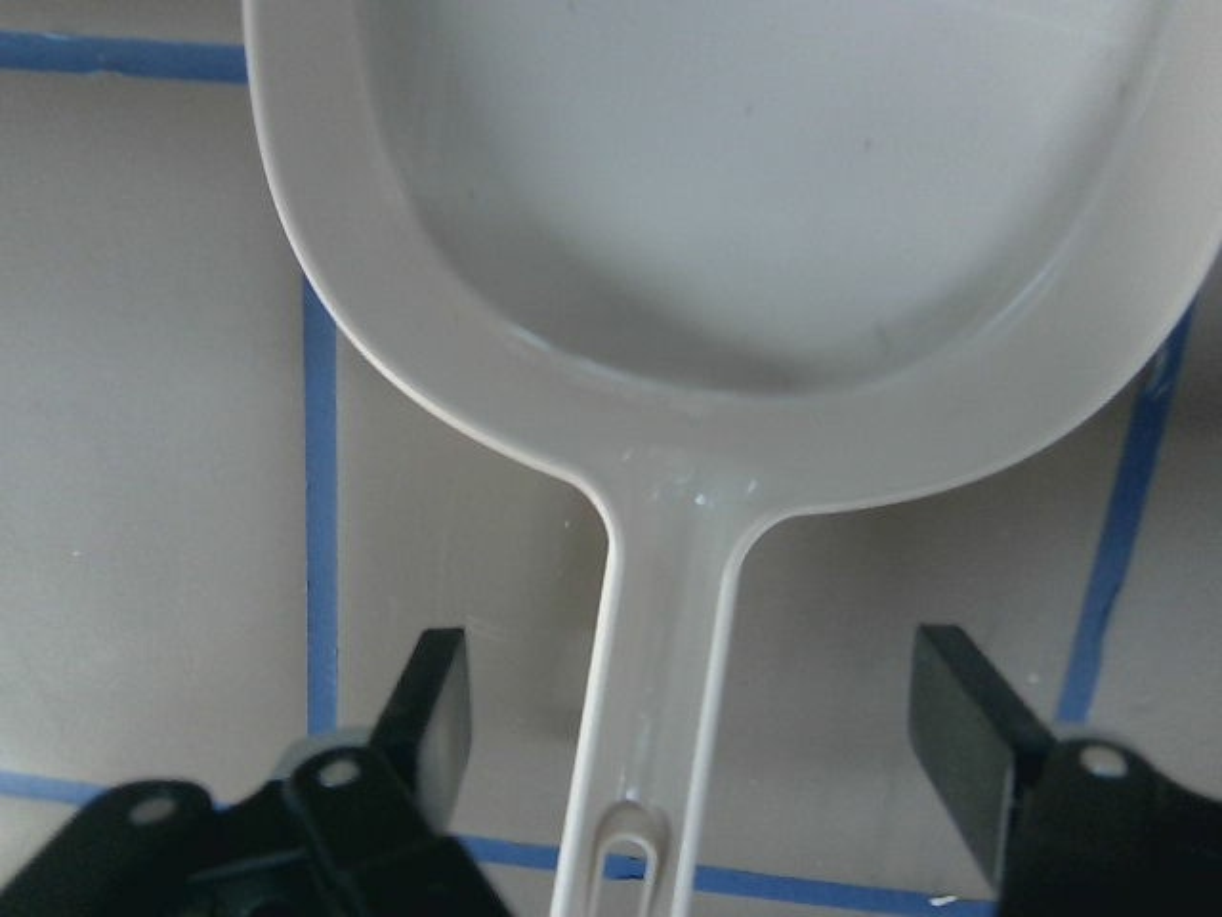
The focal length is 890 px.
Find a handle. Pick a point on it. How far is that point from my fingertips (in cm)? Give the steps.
Where the fingertips would meet: at (690, 672), depth ≈ 15.9 cm
Handle: at (680, 535), depth ≈ 21.6 cm
Forward = object depth − fingertip depth = 21.6 − 15.9 = 5.7 cm
Right of the fingertips ≈ 0.2 cm
Down from the fingertips ≈ -1.9 cm
Straight-line distance = √(forward² + right² + down²) = √(5.7² + 0.2² + (-1.9)²) = 6.0 cm
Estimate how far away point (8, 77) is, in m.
0.251
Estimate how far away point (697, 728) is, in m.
0.212
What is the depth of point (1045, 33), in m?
0.226
